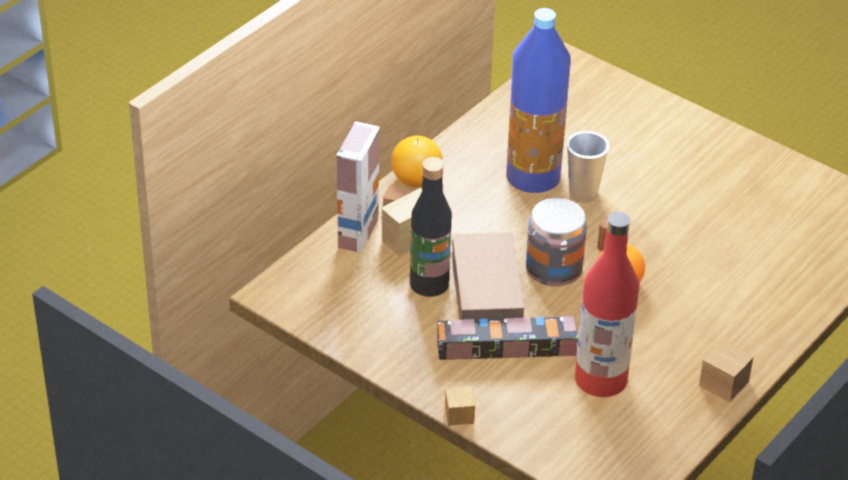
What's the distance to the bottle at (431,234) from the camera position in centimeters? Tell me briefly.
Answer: Depth: 296 centimetres.
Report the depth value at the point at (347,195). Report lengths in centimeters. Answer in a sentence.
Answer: The point at (347,195) sits about 304 centimetres away.
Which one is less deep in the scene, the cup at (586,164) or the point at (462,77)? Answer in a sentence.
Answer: The cup at (586,164) is in front.
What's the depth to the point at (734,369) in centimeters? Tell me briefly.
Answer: Approximately 287 centimetres.
